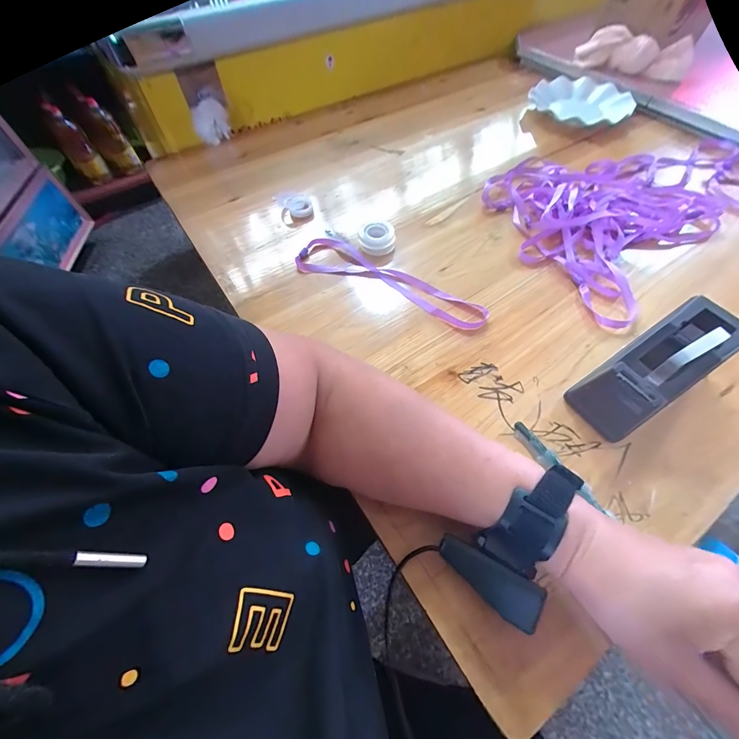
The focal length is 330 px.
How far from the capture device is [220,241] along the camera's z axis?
0.471 m

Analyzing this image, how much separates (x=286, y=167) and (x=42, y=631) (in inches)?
24.99

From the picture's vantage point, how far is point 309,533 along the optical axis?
222mm

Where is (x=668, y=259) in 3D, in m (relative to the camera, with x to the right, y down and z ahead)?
(0.406, -0.150, 0.449)

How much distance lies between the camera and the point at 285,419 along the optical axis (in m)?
0.222

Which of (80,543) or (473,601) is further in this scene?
(473,601)

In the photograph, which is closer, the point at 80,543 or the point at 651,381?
the point at 80,543

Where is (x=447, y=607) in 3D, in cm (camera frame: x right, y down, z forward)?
(5.9, 17.9, 25.0)

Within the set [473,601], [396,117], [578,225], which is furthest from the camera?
[396,117]

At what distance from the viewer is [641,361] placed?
297 mm

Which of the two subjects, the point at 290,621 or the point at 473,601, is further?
the point at 473,601

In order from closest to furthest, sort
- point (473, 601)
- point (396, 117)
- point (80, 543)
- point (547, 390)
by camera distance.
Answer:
point (80, 543) < point (473, 601) < point (547, 390) < point (396, 117)

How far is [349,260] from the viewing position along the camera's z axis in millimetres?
454

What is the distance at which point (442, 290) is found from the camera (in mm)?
415

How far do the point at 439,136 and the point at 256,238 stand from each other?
405 millimetres

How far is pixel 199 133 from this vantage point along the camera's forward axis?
0.594 meters

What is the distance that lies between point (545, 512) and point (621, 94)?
863 mm

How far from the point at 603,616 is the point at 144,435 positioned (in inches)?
10.56

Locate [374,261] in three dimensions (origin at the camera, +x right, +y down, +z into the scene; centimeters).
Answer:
(0.7, -14.7, 45.3)

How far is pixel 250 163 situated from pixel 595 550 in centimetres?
67.0

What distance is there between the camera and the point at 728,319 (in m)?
0.304

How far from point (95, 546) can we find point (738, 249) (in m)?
0.733

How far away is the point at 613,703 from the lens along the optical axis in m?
0.743
